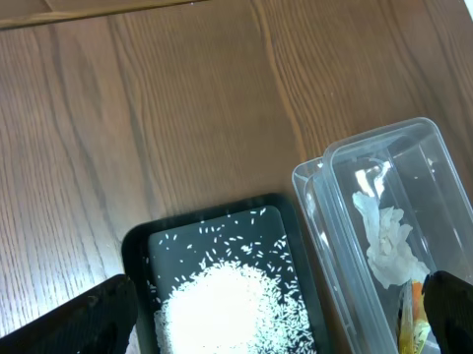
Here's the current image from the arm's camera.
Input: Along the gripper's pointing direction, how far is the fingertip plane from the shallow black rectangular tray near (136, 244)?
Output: 22 cm in the pointing direction.
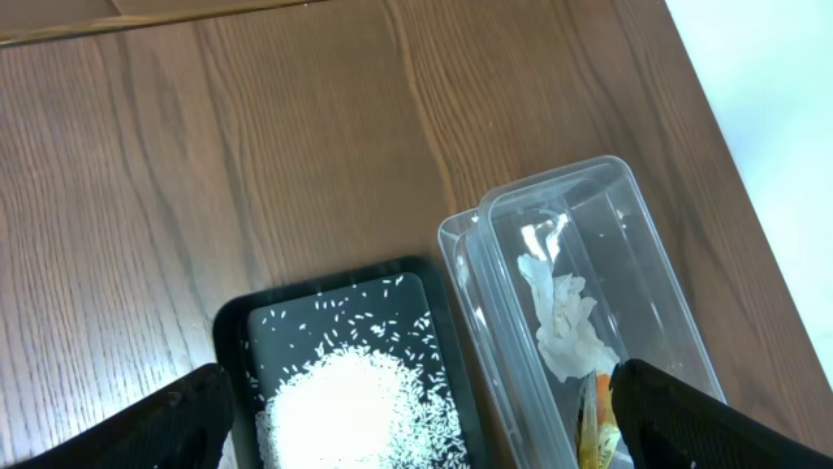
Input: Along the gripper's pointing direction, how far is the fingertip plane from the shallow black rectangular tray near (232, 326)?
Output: 22 cm in the pointing direction.
